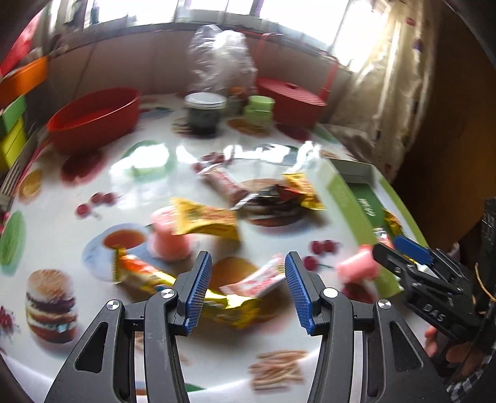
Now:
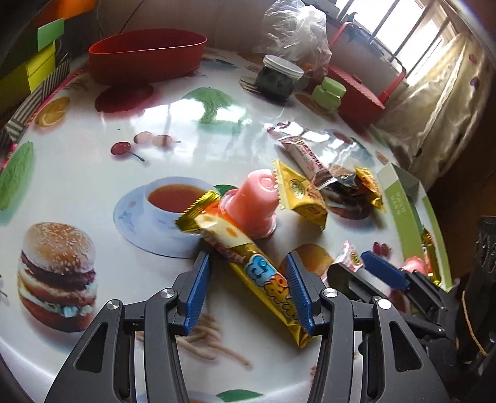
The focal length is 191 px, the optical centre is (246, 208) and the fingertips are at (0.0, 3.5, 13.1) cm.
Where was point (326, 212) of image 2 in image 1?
[234, 227]
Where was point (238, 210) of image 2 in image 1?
[157, 241]
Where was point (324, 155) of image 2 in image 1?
[260, 171]
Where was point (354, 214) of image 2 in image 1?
[284, 220]
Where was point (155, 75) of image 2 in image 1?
[101, 140]
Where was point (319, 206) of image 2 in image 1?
[220, 224]
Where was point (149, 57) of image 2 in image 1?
[93, 126]
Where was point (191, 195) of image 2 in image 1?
[132, 236]
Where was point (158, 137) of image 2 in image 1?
[107, 195]
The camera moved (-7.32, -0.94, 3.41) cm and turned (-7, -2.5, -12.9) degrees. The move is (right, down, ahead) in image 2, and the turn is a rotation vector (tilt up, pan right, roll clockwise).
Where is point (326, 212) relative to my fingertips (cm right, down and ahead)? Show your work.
In image 1: (234, 227)
Lens distortion: small
Without the rotation = (234, 227) rotated by (7, 2.5, 12.9) degrees = (241, 202)
Disparity in x = 241 - 326 = -85 px
Pixels from centre = 241 - 246 = -5 px
Depth = (focal length * move right - pixels from centre * move ahead) / disparity = (191 * (-7.32) - (-5) * 3.41) / (-85) = (-1398.12 - (-17.05)) / (-85) = -1381.07 / (-85) = 16.2 cm
Right of the camera: about 7.2 cm
Down from the camera: about 0.3 cm
From the fingertips = (right, down, depth) - fingertips = (7.2, 0.3, 16.2) - (0.0, 3.5, 13.1) = (7.2, -3.2, 3.1) cm
Between the fingers? no
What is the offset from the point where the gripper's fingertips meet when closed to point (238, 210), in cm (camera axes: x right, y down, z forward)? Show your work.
In image 1: (157, 241)
Lens distortion: too large to triangulate
Depth: about 13.5 cm
Right of the camera = (x - centre x) * depth / focal length = (238 - 246) * 13.5 / 191 = -0.6 cm
Down from the camera = (y - centre y) * depth / focal length = (210 - 208) * 13.5 / 191 = 0.1 cm
From the fingertips = (right, down, depth) - fingertips = (-0.6, 0.1, 13.5) - (0.0, 3.5, 13.1) = (-0.6, -3.4, 0.4) cm
Between the fingers? no
